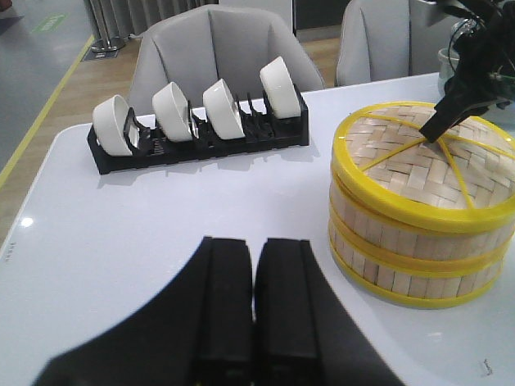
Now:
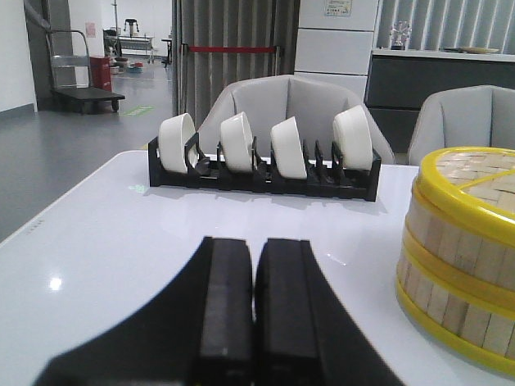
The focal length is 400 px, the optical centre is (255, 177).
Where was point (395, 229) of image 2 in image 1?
[327, 175]
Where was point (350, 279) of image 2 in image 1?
hidden
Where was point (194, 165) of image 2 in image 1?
[137, 144]
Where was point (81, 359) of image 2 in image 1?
on the gripper
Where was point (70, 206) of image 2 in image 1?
[33, 219]
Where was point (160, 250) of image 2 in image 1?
[131, 250]
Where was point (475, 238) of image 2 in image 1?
[377, 223]
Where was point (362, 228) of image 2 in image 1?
[299, 180]
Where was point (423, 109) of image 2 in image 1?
[345, 19]
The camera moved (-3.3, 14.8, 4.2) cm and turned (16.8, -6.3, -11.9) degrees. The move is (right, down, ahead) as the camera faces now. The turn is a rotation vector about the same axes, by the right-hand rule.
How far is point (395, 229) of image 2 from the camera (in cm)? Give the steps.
Match in image 1: (327, 175)
Lens distortion: small
Corrected for the turn = (327, 175) rotated by (-16.8, 6.3, 11.9) degrees = (364, 318)
Shift in y = 318 - 229 = 89 px
Pixels from centre = 318 - 177 = 141 px
Depth = (focal length · move down - pixels from centre · move ahead) / shift = (400 · 14.8 - 141 · 4.2) / 89 = (5920 - 592.2) / 89 = 5327.8 / 89 = 59.9 cm
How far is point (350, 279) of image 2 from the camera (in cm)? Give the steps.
Match in image 1: hidden, so can't triangulate
Estimated depth ≈ 47.2 cm
